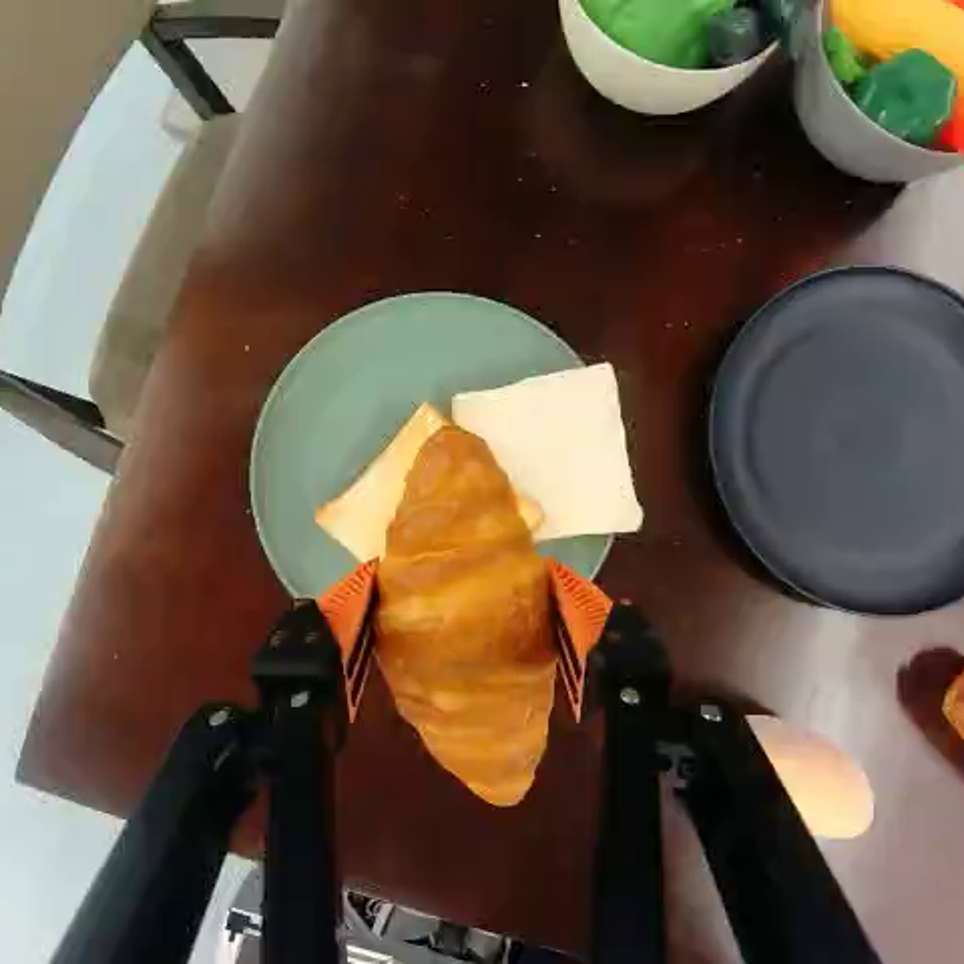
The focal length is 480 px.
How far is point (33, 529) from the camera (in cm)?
105.7
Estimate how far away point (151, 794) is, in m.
0.101
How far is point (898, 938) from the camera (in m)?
0.335
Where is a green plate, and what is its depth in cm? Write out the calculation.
Position in the image: (334, 384)
Edges: (256, 520), (501, 303)
Apparent span = √((501 − 256)² + (520 − 303)²) = 327 px
Actual span ≈ 23.1 cm
Distance = focal length × actual span ÷ apparent span = 480 × 23.1 ÷ 327 = 33.9 cm
